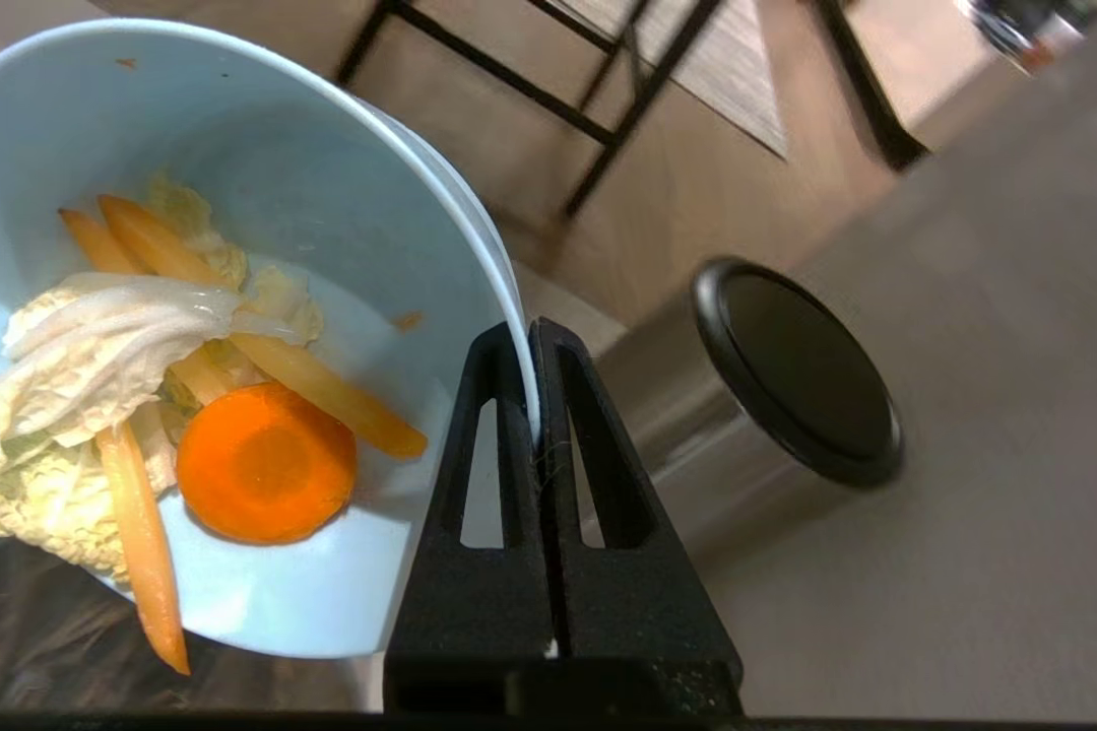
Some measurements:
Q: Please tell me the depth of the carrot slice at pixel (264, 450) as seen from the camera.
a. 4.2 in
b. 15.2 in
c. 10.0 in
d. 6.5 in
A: d
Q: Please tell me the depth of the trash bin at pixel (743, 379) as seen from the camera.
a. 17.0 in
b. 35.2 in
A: a
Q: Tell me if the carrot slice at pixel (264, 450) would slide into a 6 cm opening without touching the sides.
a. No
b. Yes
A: b
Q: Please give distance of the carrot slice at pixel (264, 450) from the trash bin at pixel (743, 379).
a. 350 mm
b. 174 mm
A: a
